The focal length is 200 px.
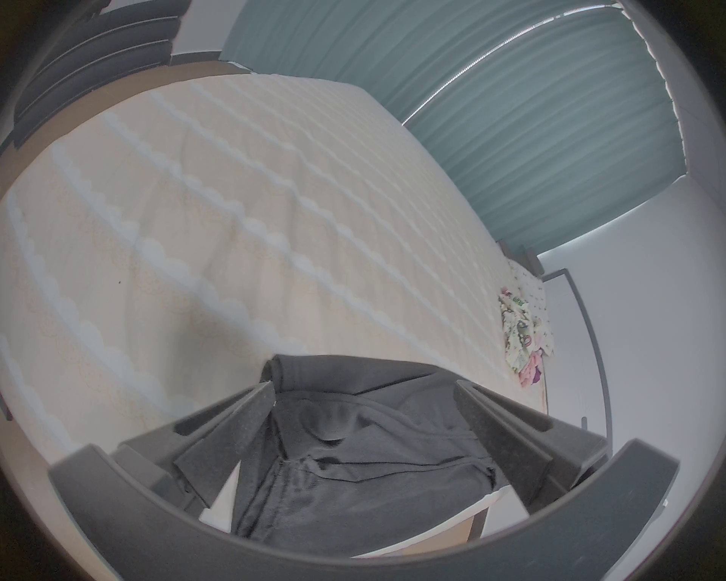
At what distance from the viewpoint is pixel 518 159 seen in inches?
40.13

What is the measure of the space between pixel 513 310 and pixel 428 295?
0.540 metres

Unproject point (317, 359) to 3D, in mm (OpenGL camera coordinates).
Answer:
(-37, -59, -159)

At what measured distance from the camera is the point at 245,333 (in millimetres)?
135

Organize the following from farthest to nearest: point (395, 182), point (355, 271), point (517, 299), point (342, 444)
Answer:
point (517, 299)
point (395, 182)
point (355, 271)
point (342, 444)

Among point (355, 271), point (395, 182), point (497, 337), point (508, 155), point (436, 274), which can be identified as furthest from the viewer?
point (508, 155)

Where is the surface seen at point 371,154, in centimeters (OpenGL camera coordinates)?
(2.3, 31.9, -40.5)

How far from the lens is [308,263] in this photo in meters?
0.195

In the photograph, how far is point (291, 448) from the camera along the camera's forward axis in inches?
4.46

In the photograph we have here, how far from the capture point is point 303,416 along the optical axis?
0.427ft

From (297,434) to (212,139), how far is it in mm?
321

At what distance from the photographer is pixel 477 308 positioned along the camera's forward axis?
464 mm

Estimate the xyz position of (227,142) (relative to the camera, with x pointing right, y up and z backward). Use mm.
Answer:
(-166, 182, -178)

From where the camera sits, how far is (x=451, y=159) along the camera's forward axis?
1208mm

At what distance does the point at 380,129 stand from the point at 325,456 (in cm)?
81.7

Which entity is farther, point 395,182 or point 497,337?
point 497,337

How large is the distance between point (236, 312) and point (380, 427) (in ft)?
0.538

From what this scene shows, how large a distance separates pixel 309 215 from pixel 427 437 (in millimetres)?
297

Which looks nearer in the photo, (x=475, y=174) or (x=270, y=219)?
(x=270, y=219)

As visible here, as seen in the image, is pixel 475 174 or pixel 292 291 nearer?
pixel 292 291

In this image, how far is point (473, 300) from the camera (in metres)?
0.463

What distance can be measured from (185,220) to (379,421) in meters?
0.252

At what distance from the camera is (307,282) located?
0.611ft
